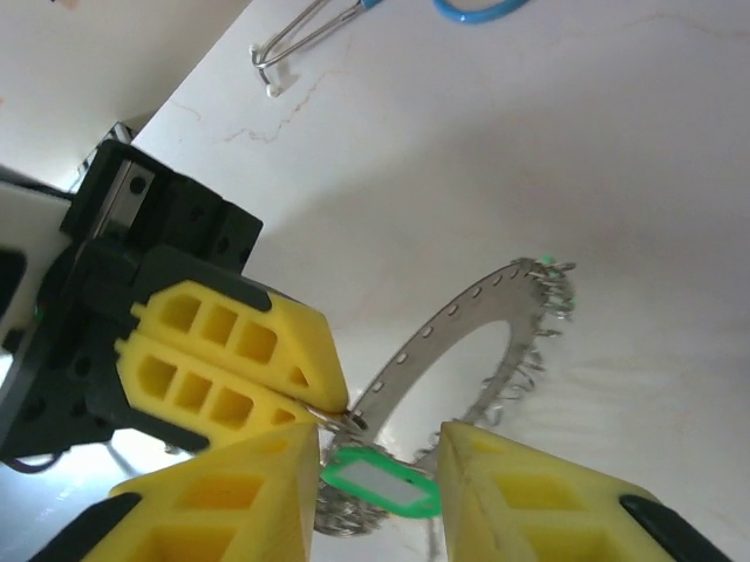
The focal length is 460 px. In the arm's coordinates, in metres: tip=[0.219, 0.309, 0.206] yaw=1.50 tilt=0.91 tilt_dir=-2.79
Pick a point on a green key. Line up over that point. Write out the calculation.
Green key: at (381, 484)
Spot straight below the gripper: (541, 444)
Error right in the picture ≈ -0.025 m
Error up in the picture ≈ -0.012 m
Picture right, in the arm's axes = (cos(yaw), sin(yaw)) = (cos(1.50), sin(1.50)) = (0.071, 0.997)
Picture up, in the arm's axes = (-sin(yaw), cos(yaw)) = (-0.997, 0.071)
Move = error right * picture right + error up * picture up = -0.025 * (0.071, 0.997) + (-0.012) * (-0.997, 0.071) = (0.010, -0.026) m
Target = tip + move = (0.219, 0.309) + (0.010, -0.026) = (0.229, 0.283) m
Length of the move = sqrt(0.010^2 + (-0.026)^2) = 0.028 m
Lined up already (within 0.02 m)? 0.028 >= 0.02, so no
